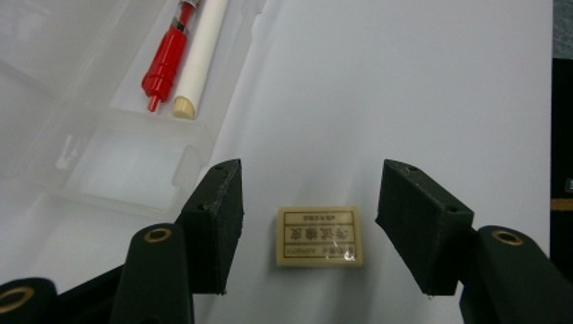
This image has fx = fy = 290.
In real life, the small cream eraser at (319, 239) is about 0.033 meters long.
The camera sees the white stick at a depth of 0.156 meters.
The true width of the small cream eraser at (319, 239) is 0.022 meters.
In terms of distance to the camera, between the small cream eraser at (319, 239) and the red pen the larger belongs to the red pen.
